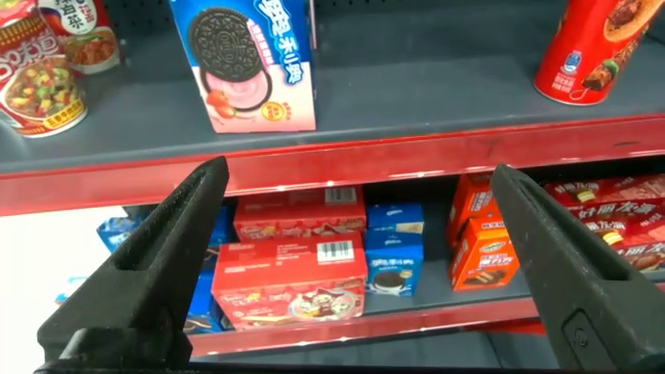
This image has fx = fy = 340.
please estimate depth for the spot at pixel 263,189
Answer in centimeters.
It's about 34.0 cm away.
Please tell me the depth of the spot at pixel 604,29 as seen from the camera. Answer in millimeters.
That's 295 mm.
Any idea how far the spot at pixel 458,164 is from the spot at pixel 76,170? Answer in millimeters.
Roughly 368 mm in a straight line.
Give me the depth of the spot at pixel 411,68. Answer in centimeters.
About 39.0 cm from the camera.
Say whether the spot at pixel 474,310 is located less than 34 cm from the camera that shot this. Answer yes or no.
no
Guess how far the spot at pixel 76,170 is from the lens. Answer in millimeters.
Depth: 319 mm.
